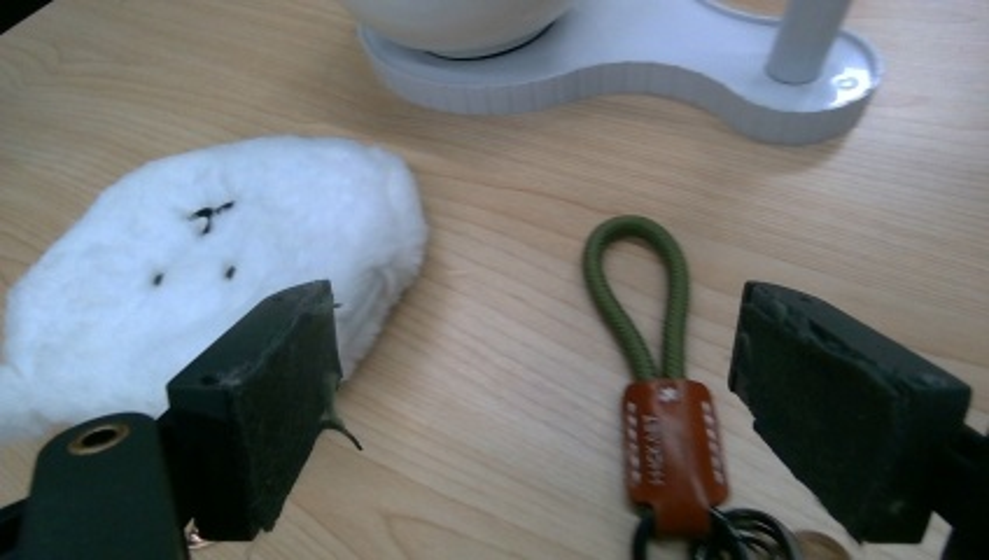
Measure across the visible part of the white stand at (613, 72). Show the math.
True size ≈ 21.4 cm
Opposite edges: (376, 72), (880, 72)
Apparent size = 880 - 376 = 504 px
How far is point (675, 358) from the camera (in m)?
0.15
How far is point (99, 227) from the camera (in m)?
0.18
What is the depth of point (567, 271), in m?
0.18
